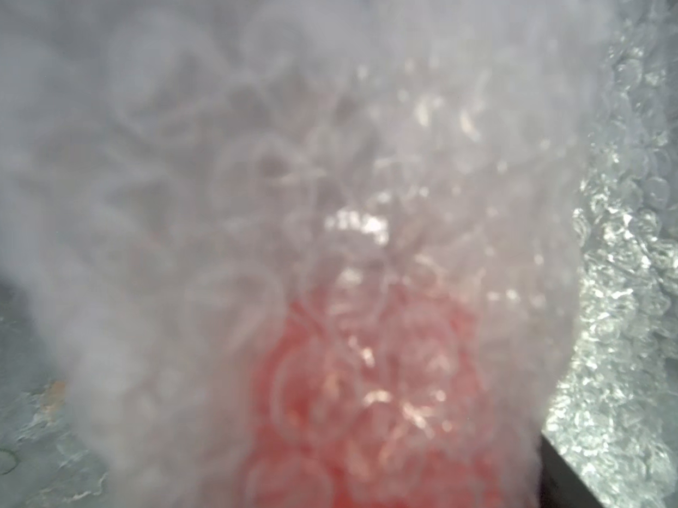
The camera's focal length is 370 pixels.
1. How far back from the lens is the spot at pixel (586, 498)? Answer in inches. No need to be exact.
3 in
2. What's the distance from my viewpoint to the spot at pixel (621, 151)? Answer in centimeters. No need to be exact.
12 cm
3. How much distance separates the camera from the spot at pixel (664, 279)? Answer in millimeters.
127 mm
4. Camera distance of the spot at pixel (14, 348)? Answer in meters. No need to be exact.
0.16 m
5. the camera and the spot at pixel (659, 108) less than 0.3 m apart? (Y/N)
Y
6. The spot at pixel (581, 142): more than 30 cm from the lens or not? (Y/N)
N
